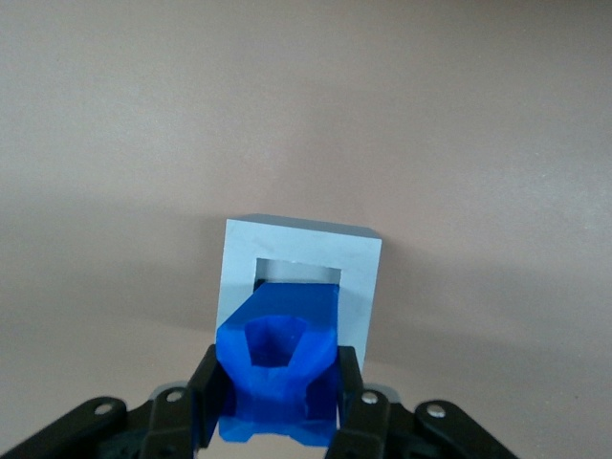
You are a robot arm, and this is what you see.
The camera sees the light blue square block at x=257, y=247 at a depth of 0.211 m.
